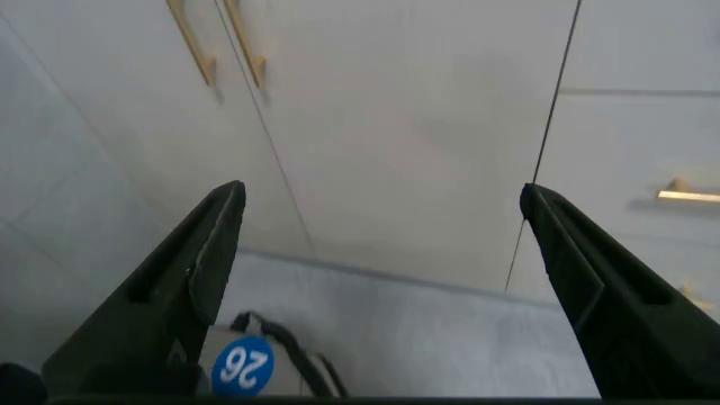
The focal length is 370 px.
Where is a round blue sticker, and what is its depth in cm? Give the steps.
Pixel: (243, 366)
Endpoints: (214, 365), (272, 365)
Span in pixels = 272 - 214 = 58 px
Physical span ~ 9.5 cm
Distance = focal length * physical span / span in pixels = 370 * 9.5 / 58 = 60.6 cm
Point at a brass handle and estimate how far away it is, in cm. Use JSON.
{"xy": [204, 60], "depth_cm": 50.9}
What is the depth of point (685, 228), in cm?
48.1
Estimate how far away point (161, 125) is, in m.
0.67
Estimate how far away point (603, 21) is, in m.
0.34
